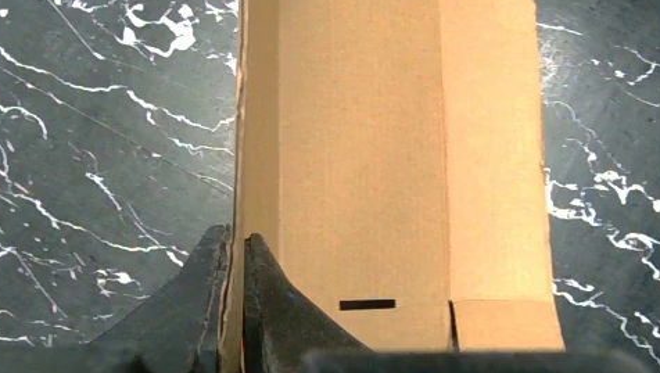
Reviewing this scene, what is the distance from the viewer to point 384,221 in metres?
0.284

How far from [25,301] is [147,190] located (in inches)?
3.64

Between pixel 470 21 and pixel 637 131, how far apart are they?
0.333 ft

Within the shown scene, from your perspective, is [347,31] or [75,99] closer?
[347,31]

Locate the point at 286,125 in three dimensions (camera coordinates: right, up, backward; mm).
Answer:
(-20, 27, -265)

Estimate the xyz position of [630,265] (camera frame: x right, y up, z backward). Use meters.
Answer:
(0.150, -0.040, -0.327)

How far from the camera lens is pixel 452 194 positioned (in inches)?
11.96

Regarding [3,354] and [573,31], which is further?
[573,31]

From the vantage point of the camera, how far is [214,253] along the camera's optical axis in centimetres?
12.2

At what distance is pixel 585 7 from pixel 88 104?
26.6 centimetres

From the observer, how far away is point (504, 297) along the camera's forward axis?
0.299 metres

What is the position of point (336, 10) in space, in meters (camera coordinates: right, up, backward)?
(0.002, 0.083, -0.284)

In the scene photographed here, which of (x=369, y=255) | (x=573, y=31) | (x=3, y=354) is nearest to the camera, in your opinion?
(x=3, y=354)

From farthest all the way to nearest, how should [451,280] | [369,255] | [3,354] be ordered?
1. [451,280]
2. [369,255]
3. [3,354]

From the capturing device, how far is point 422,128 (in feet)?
0.984

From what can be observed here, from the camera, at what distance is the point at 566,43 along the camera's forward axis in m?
0.324

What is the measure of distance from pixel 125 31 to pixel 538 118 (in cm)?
22.0

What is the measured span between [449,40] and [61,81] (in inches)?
8.16

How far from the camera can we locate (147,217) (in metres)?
0.315

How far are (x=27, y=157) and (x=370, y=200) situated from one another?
18.8 centimetres

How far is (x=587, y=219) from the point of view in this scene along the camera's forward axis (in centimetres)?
32.6

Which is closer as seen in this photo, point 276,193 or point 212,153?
point 276,193

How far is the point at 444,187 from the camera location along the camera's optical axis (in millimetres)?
302
